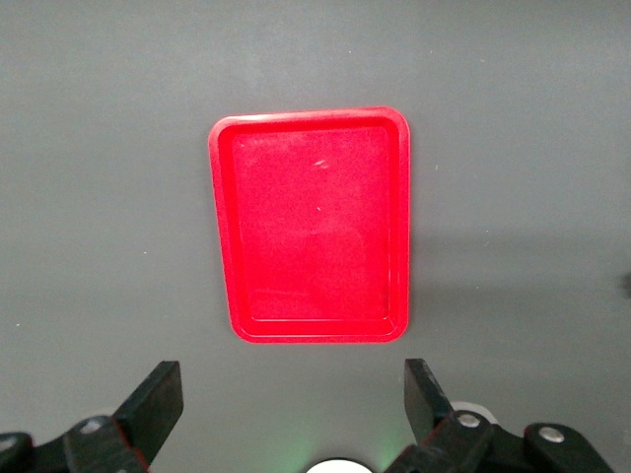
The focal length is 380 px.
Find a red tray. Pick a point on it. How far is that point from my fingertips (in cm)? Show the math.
Where the fingertips would meet: at (294, 385), depth ≈ 16.4 cm
Red tray: at (312, 184), depth ≈ 53.5 cm
Forward = object depth - fingertip depth = 53.5 - 16.4 = 37.1 cm
Right of the fingertips ≈ 0.1 cm
Down from the fingertips ≈ -14.1 cm
Distance = √(forward² + right² + down²) = √(37.1² + 0.1² + (-14.1)²) = 39.7 cm
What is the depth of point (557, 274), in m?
0.541
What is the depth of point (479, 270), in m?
0.549
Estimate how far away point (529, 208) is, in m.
0.520
